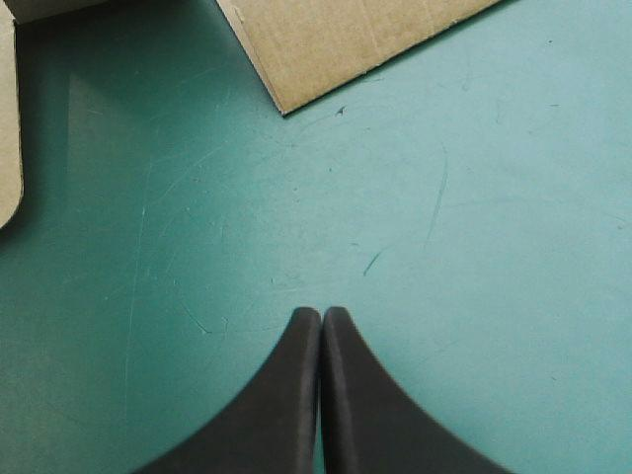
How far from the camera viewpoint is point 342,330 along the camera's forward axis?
0.341 ft

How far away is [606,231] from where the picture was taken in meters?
0.213

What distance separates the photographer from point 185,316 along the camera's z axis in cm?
22.1

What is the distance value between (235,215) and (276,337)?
0.197ft

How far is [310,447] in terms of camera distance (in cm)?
6.6

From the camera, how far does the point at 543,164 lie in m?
0.225

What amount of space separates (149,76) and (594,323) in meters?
0.241

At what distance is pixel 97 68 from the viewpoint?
0.264 metres

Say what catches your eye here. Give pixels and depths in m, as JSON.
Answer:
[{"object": "box", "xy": [336, 40], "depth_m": 0.239}]

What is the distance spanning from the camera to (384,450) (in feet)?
0.211

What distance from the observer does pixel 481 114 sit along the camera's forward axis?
236 mm

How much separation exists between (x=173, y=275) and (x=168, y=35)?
5.19 inches

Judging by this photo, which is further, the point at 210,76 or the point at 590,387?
the point at 210,76

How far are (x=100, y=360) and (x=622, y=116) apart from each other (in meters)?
0.263

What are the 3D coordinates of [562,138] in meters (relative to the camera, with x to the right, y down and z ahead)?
(0.115, -0.035, 0.228)

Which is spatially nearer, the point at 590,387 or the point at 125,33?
the point at 590,387

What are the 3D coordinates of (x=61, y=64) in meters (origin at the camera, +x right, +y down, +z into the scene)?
(-0.137, -0.081, 0.267)
